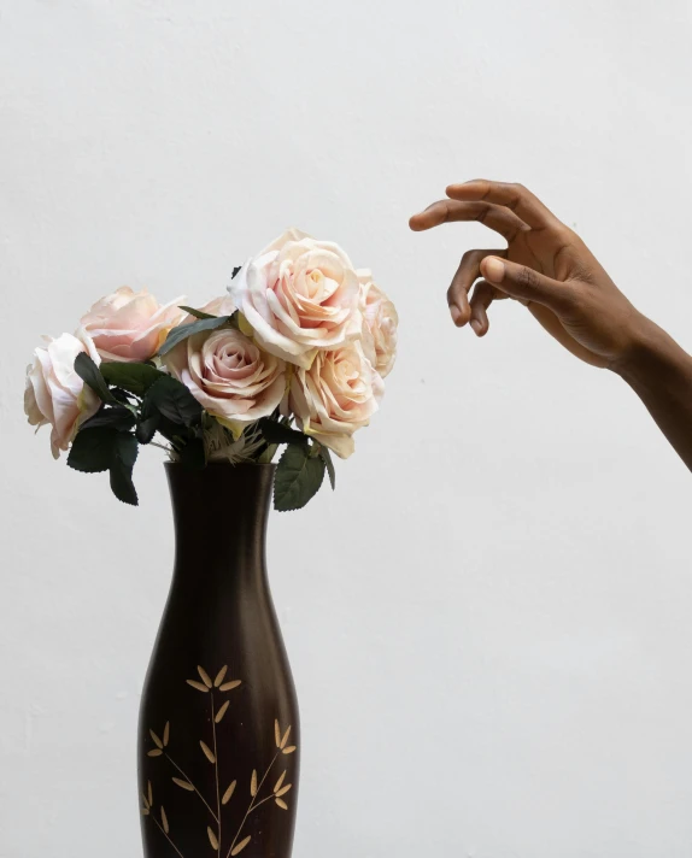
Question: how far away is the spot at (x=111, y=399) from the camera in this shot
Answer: 112.2 centimeters.

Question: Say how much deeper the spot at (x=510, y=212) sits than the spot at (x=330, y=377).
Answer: 33.7 centimeters.

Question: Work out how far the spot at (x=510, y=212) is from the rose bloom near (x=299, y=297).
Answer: 41.8 centimeters.

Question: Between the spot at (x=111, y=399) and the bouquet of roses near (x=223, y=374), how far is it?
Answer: 9.4 centimeters.

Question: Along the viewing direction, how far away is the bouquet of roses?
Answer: 108.1 centimeters.

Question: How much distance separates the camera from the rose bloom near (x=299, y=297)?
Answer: 107.3 centimeters.

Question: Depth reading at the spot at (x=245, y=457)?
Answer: 113.6 centimeters.

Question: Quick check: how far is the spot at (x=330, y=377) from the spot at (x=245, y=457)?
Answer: 9.3 centimeters.

